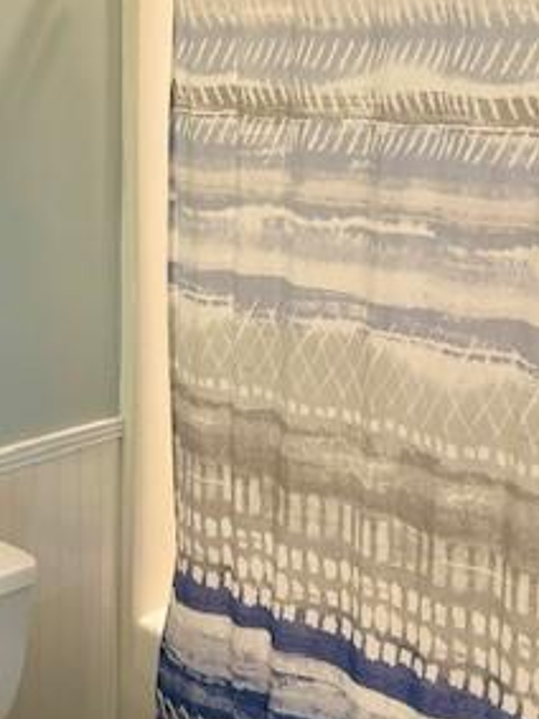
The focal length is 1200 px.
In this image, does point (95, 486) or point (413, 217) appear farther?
point (95, 486)

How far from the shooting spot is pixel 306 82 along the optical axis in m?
1.86

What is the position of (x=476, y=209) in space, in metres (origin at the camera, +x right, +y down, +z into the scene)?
(0.29, -0.21, 1.71)

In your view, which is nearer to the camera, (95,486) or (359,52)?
(359,52)

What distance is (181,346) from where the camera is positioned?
2.11 m

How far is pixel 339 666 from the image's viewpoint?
203cm

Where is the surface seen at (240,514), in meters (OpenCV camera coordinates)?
(-0.05, 0.27, 2.10)

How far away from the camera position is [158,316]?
2.23 m

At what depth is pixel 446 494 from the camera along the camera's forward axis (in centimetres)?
183

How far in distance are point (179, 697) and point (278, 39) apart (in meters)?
1.21

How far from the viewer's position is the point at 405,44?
1735 millimetres

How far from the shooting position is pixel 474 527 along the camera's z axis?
182cm

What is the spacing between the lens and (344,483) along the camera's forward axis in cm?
195

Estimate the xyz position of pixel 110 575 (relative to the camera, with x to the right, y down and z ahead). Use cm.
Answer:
(-31, 42, 230)

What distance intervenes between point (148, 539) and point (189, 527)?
17 cm

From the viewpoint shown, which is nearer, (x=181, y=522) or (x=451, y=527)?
(x=451, y=527)

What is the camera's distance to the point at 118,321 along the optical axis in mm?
2204

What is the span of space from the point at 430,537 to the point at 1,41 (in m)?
1.03

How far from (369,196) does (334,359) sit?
0.27m

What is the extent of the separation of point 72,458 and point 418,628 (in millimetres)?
680

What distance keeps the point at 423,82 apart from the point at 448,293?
0.99 feet
